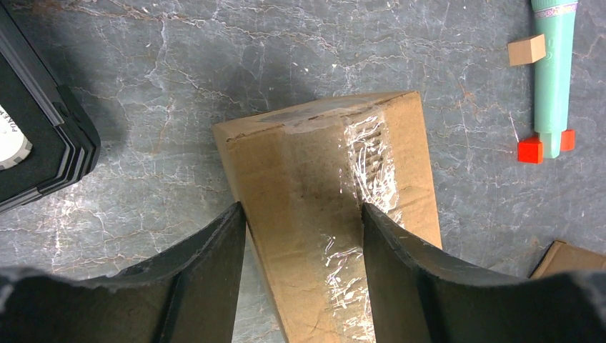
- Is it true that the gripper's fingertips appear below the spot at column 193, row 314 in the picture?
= no
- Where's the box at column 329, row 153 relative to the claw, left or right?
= right
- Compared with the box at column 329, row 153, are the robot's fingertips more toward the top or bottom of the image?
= bottom
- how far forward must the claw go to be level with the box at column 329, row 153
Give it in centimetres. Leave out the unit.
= 1.1
